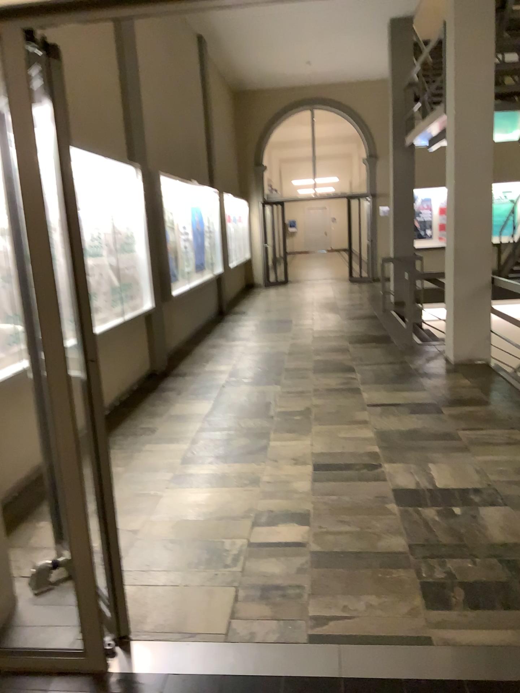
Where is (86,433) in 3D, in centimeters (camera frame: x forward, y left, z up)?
(201, 60, -33)

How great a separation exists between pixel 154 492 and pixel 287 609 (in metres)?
1.31

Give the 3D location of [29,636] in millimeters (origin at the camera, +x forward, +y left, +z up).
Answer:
(2184, 868, -1128)

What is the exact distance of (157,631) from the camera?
2170 mm

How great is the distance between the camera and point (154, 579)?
2486 mm

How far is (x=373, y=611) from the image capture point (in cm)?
220

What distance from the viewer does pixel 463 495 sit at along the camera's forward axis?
122 inches

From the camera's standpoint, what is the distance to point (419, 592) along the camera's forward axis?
230 centimetres

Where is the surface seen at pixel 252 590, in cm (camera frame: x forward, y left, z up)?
(240, 3, -105)

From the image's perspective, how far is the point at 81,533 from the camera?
1.95 metres

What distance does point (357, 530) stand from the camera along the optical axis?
280 centimetres

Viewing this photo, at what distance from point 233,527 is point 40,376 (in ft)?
4.84

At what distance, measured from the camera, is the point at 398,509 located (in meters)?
2.99

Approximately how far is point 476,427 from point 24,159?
3.42 metres

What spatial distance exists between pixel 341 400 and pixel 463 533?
2.10 m

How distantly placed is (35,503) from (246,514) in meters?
1.30

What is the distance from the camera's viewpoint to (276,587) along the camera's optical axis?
7.89ft
